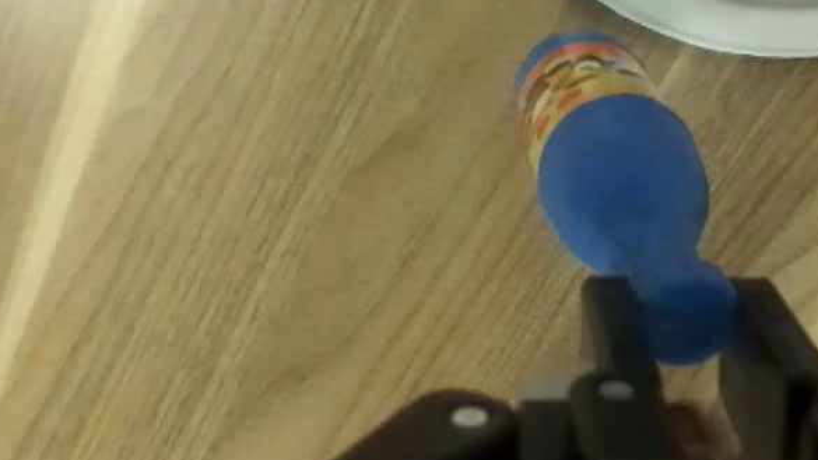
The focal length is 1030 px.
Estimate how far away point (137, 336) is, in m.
0.348
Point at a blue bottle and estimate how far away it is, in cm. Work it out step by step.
Position in the image: (625, 181)
Edges: (546, 218), (707, 180)
Apparent size = √((707 - 546)² + (218 - 180)²) = 165 px
True size ≈ 3.2 cm
Distance from the camera = focal length × true size / apparent size = 1030 × 3.2 / 165 = 20.0 cm
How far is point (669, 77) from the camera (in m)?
0.324
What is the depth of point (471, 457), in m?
0.112
